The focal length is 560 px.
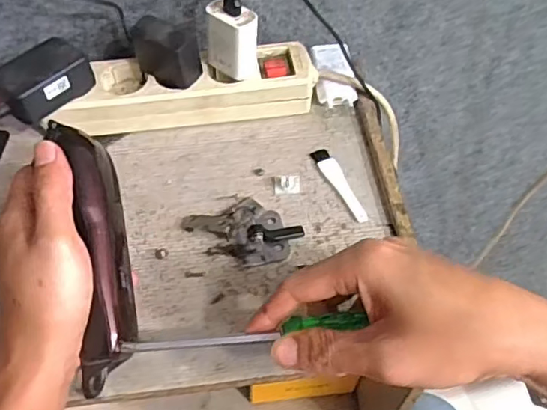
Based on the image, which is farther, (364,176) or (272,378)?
(364,176)

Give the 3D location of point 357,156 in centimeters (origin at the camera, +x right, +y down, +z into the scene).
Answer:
(7.0, -4.0, 46.7)

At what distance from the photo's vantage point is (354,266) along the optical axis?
11.47 inches

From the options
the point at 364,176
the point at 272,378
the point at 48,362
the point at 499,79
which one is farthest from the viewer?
the point at 499,79

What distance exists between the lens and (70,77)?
17.00 inches

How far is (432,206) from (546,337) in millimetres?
522

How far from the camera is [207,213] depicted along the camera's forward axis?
0.433 m

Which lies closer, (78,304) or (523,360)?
(523,360)

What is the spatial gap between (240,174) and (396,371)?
231mm

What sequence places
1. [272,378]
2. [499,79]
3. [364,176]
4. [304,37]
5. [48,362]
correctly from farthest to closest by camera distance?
[499,79], [304,37], [364,176], [272,378], [48,362]

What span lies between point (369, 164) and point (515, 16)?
0.217 m

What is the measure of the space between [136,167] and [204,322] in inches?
5.82

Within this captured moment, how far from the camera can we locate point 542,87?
0.616 meters

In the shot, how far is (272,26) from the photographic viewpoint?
50.2cm

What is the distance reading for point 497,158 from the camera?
69.9 cm

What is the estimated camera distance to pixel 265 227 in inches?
16.62

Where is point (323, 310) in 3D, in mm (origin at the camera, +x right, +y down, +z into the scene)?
(31, 65, 342)

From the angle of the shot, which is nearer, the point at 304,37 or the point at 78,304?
the point at 78,304

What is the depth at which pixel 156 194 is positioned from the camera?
444 millimetres

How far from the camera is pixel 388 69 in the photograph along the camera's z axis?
0.562 m

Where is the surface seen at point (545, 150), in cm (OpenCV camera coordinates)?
(34.1, -6.8, 69.8)

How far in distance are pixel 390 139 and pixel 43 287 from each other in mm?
336

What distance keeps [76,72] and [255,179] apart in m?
0.163
